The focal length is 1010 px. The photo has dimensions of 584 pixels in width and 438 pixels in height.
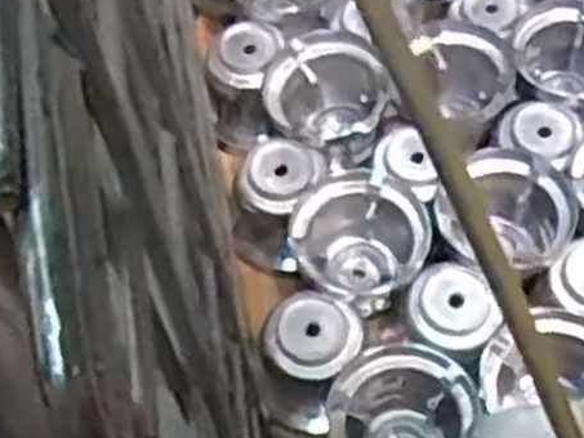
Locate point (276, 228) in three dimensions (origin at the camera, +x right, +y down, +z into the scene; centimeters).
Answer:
(-1.1, 0.7, 72.7)

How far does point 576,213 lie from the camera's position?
0.659 m

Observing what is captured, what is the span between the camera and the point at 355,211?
0.712 metres

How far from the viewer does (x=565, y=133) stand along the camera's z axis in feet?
2.280

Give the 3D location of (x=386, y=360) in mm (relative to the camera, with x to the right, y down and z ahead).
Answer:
(59, 88, 625)

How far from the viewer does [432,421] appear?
65.7 cm

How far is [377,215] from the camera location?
0.687 metres

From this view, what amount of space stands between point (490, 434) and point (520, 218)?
0.229m

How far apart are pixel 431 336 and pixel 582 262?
0.111 meters

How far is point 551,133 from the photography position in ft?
2.302

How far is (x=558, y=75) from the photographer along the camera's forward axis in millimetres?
782

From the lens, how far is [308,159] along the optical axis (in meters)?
0.694

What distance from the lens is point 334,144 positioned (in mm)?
717

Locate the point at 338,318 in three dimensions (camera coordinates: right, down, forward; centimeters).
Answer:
(3.0, 6.4, 64.3)
